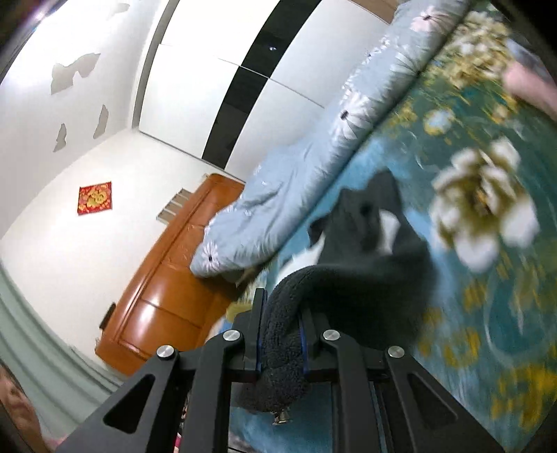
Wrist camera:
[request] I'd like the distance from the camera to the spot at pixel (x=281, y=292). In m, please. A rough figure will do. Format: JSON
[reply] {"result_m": 0.10}
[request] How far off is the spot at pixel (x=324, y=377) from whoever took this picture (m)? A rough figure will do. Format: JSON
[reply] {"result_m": 0.06}
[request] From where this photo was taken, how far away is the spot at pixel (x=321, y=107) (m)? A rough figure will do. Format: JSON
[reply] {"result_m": 1.48}
